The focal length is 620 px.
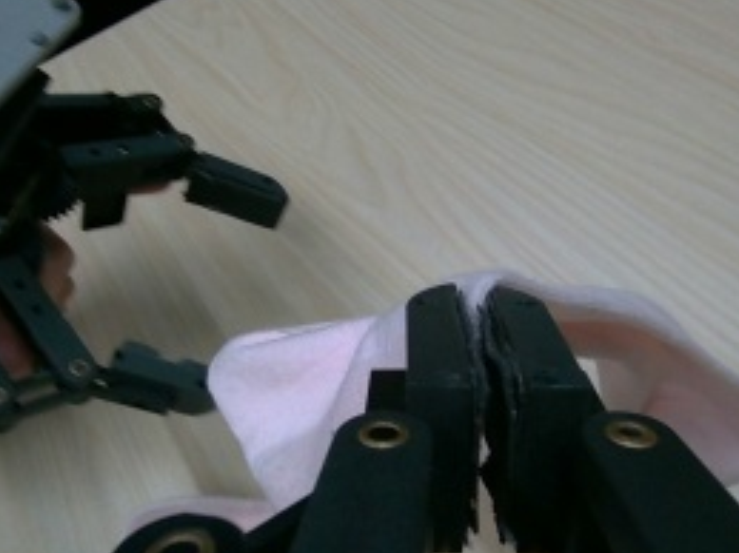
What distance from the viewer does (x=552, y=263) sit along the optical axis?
0.894 feet

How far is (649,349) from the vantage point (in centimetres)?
14.7

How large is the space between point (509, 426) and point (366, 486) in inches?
0.89

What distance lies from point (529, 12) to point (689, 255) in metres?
0.20

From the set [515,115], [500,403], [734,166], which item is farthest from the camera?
[515,115]

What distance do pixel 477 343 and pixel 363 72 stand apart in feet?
1.03

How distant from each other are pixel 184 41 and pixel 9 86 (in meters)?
0.28

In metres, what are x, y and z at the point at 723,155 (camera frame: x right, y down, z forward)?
(0.168, -0.058, 0.284)

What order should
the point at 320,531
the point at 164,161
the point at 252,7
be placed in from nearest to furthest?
the point at 320,531, the point at 164,161, the point at 252,7

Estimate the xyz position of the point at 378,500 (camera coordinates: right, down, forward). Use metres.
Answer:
(0.001, 0.022, 0.061)

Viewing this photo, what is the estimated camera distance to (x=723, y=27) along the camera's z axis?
33.3cm

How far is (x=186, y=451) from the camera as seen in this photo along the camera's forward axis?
0.26 metres

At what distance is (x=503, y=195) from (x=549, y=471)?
23.9 cm

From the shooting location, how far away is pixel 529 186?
0.985 ft

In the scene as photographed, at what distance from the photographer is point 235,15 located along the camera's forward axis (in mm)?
454

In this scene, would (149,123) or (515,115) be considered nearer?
(149,123)

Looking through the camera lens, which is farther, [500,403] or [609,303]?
[609,303]

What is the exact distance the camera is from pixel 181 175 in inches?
10.03

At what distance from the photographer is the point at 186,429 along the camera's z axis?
26.7 cm

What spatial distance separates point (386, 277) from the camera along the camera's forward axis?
0.29 metres

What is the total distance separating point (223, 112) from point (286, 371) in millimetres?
286

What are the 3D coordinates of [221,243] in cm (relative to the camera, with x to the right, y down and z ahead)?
(-7.6, -1.7, 32.8)
